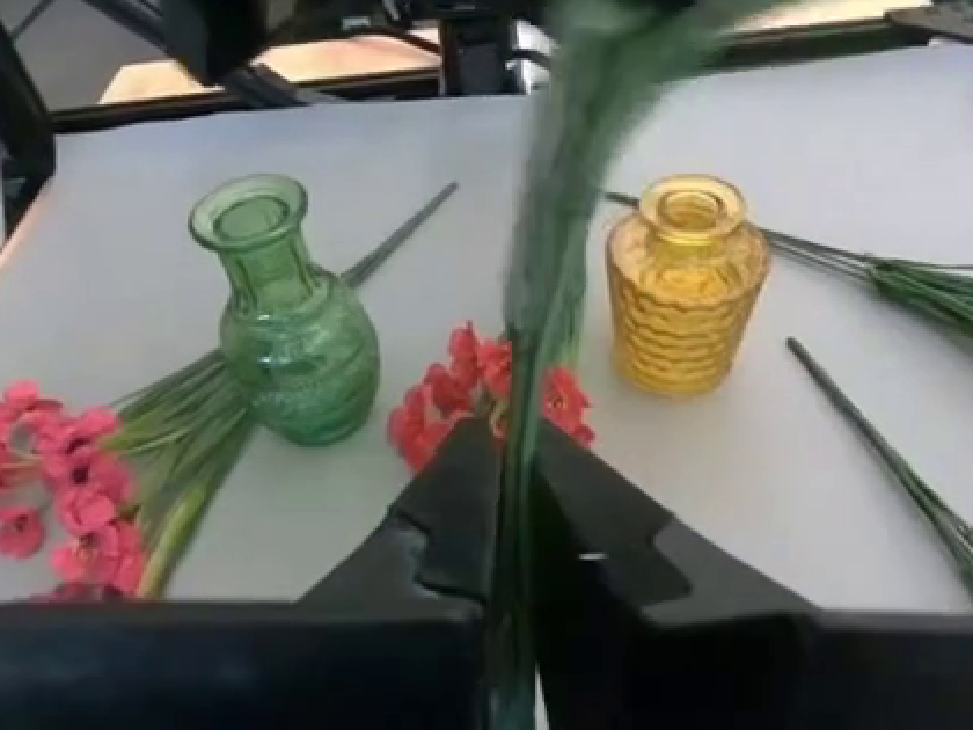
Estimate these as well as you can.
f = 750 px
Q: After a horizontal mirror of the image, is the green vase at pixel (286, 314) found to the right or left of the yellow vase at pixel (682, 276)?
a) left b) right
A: b) right
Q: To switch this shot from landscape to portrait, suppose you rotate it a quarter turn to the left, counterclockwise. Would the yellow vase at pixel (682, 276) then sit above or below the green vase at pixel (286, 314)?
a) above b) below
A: a) above
